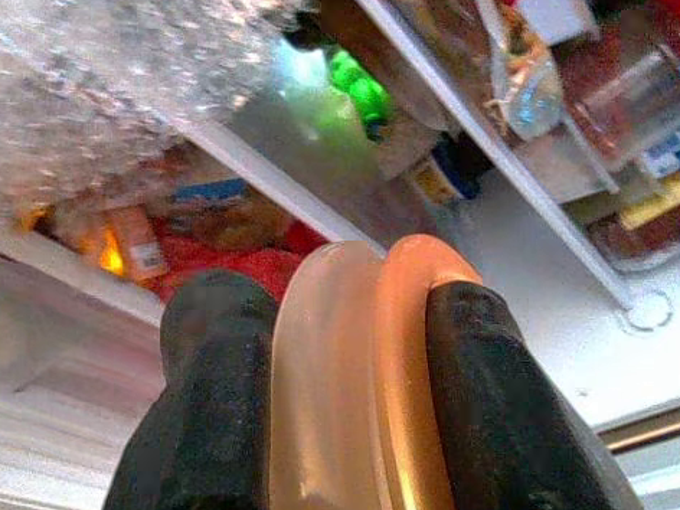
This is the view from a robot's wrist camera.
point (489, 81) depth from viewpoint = 40.7 centimetres.
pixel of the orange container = (362, 447)
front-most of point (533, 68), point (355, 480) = Point (355, 480).
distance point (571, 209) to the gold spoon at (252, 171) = Not found.
